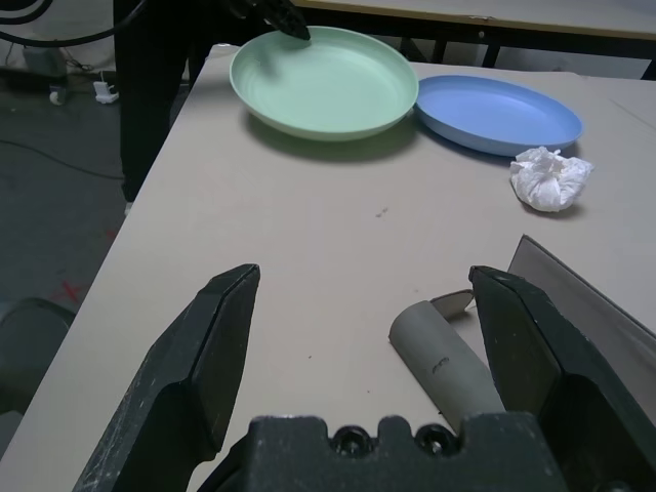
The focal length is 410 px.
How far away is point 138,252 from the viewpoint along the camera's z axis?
25.1 cm

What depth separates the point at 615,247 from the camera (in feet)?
1.025

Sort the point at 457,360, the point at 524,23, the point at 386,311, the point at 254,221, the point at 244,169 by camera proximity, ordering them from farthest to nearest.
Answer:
the point at 524,23 > the point at 244,169 > the point at 254,221 > the point at 386,311 > the point at 457,360

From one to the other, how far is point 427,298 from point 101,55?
92.23 inches

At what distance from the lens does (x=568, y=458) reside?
7.7cm

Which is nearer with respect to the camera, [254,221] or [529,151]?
[254,221]

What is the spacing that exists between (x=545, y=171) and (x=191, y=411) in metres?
0.338

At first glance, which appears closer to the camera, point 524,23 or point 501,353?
point 501,353

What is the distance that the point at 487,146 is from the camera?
0.390m

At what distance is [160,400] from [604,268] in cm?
32.0

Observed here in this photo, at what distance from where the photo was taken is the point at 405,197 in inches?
13.15

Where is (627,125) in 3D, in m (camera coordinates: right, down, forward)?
(0.394, -0.153, 0.518)

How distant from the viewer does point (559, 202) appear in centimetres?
32.5

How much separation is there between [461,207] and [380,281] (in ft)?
0.394

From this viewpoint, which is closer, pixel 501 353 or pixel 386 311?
pixel 501 353

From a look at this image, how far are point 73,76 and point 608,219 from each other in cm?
244.2

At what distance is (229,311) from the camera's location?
0.323 ft

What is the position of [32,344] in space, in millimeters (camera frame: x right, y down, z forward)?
(-238, 83, 328)

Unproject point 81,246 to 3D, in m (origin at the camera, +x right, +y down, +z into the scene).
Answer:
(-0.742, 0.007, 1.237)

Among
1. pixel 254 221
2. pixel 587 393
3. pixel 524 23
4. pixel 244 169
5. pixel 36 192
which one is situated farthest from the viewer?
pixel 36 192

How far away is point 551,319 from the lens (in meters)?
0.090

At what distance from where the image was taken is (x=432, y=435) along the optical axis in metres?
0.060

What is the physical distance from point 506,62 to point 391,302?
5.421 feet
